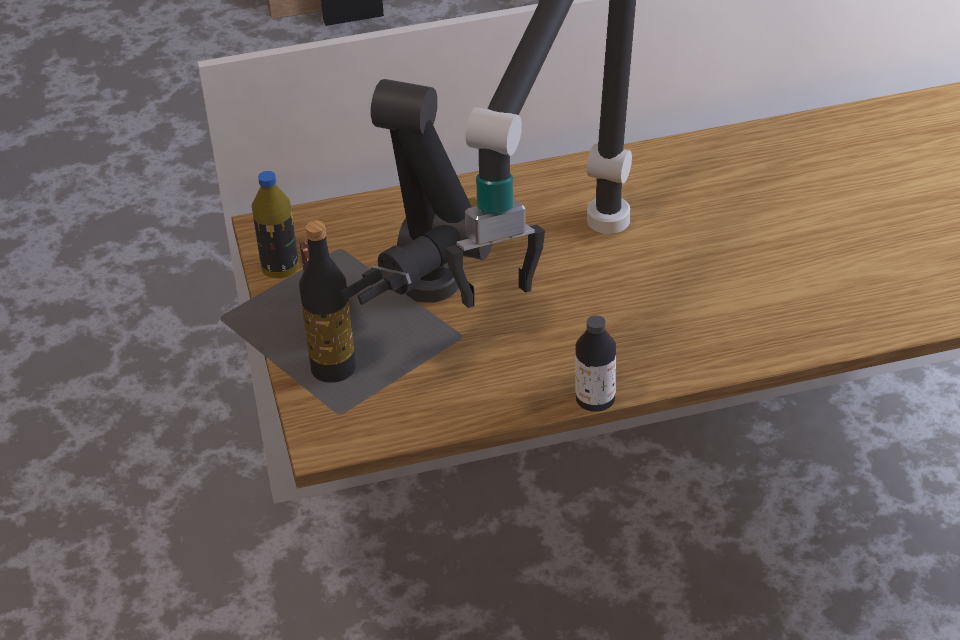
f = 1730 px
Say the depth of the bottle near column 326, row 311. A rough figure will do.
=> 2.8 metres
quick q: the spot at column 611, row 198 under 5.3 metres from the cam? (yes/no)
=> yes
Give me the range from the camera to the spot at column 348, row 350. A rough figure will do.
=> 2.9 metres
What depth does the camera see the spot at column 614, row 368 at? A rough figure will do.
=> 2.8 metres
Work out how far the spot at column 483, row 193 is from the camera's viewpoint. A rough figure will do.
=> 2.5 metres
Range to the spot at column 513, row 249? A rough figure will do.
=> 3.1 metres
